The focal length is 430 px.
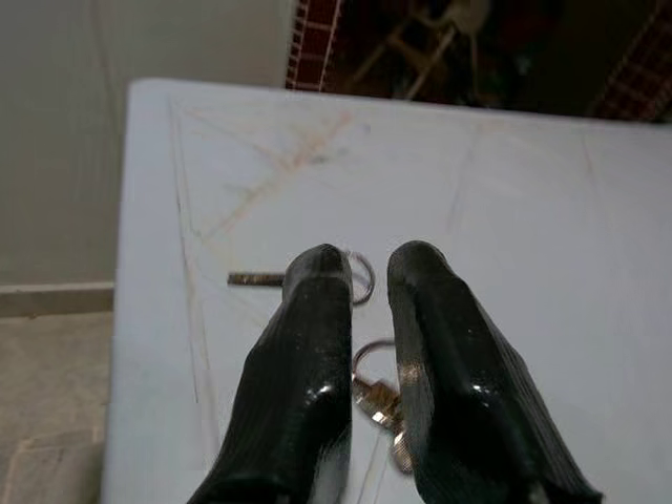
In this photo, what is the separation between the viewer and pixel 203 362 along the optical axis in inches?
6.05

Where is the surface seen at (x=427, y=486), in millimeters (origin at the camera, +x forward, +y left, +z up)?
(68, -15, -39)

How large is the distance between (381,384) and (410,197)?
0.146m

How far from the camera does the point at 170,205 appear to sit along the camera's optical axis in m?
0.217

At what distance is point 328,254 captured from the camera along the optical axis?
97 millimetres

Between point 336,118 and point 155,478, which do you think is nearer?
point 155,478

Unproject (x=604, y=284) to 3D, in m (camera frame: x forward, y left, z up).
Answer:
(0.251, -0.161, -0.023)

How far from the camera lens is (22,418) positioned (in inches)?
31.02

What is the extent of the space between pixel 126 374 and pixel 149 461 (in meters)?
0.032

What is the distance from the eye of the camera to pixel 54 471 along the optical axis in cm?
73.9

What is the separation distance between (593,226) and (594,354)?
13.8 centimetres

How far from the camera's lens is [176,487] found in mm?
121

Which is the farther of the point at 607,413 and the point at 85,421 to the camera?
the point at 85,421

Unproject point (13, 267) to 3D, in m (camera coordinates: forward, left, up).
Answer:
(0.840, 0.641, -0.043)

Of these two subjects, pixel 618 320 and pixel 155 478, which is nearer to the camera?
pixel 155 478

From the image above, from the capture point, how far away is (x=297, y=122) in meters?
0.323

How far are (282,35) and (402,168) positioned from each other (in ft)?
1.598

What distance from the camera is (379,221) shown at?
247mm

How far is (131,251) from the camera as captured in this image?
18.8cm

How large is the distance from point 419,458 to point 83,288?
3.305 feet

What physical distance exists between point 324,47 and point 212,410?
0.664 meters

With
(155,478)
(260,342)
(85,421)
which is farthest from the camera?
(85,421)

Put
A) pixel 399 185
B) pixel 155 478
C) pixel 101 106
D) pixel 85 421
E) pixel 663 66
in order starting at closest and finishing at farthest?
pixel 155 478, pixel 399 185, pixel 101 106, pixel 85 421, pixel 663 66
